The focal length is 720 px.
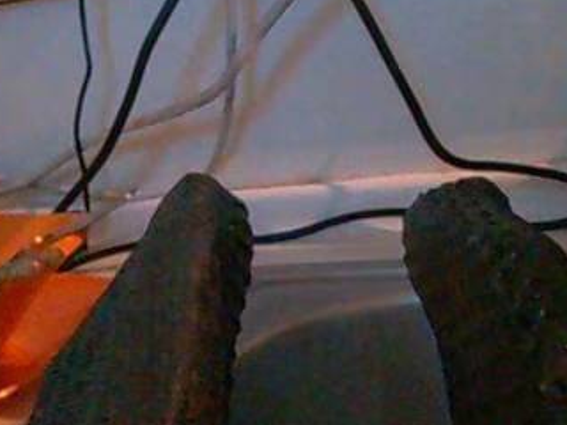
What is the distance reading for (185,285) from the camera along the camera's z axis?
0.075 m

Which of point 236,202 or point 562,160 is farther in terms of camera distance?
point 562,160

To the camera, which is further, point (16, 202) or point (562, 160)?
point (16, 202)

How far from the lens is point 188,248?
0.082 m

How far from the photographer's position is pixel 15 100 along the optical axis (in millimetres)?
532

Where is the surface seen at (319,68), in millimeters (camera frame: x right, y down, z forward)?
(24, -97, 467)

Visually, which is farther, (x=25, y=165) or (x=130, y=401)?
(x=25, y=165)

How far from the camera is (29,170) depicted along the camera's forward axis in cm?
54.6

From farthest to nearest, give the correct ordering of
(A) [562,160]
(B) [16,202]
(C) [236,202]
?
(B) [16,202] > (A) [562,160] > (C) [236,202]

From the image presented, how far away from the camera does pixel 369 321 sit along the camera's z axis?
0.393 meters

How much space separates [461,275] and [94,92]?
0.463 metres

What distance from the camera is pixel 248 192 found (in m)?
0.507

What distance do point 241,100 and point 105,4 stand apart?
11.9cm

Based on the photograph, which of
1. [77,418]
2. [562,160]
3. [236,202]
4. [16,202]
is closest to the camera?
[77,418]

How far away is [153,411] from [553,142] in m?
0.428

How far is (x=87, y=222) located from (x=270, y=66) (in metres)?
0.166

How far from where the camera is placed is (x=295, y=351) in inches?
15.03

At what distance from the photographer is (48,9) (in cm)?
50.4

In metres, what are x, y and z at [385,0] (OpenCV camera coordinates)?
(0.065, -0.136, 0.443)

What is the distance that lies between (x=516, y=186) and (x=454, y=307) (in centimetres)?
37.6

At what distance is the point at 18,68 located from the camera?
0.524m

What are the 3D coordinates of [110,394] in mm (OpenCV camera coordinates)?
(-15, 16, 64)

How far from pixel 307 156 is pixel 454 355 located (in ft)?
1.343
